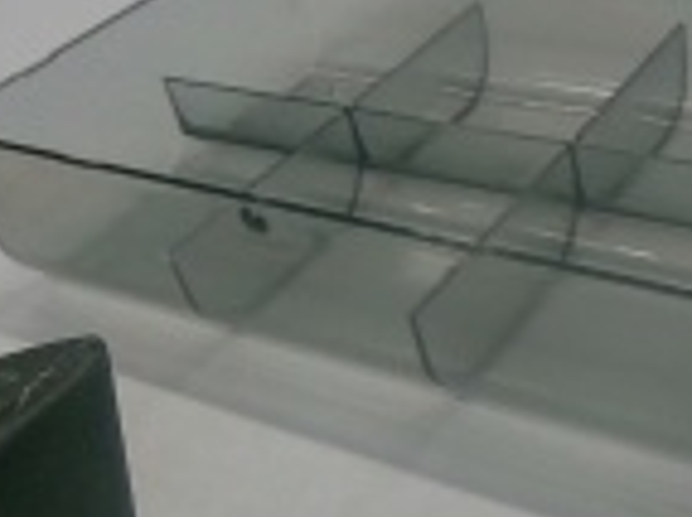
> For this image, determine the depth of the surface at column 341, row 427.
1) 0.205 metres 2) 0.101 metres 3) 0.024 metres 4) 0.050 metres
1)
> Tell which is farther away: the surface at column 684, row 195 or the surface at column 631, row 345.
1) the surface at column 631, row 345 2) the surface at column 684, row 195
2)
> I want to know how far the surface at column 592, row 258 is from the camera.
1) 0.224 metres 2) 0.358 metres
1)
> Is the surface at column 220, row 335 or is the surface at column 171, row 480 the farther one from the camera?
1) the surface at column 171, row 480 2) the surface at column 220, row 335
2)
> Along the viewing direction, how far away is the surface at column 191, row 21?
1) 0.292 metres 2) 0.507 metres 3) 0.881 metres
1)
